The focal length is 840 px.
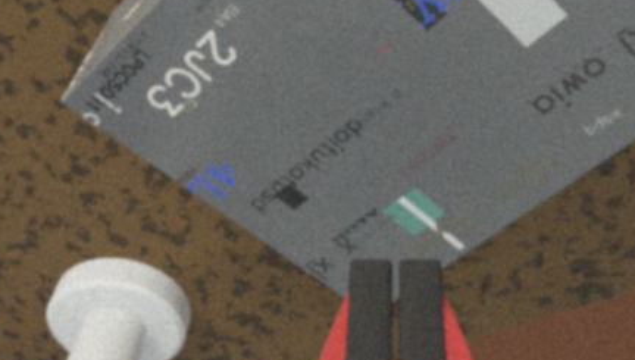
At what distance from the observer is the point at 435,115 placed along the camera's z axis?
1.214 ft

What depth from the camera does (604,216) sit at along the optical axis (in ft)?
1.681

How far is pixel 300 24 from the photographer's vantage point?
0.348 m

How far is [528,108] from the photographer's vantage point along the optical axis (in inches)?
14.30

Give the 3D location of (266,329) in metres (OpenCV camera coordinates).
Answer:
(-0.035, 0.106, 0.602)

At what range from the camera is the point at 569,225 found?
1.703 feet

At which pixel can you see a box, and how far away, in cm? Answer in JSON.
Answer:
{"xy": [421, 31], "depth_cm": 34.5}

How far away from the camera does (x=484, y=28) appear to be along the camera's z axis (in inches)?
13.43

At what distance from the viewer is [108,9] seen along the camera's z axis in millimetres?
453

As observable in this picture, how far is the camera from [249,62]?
362 millimetres
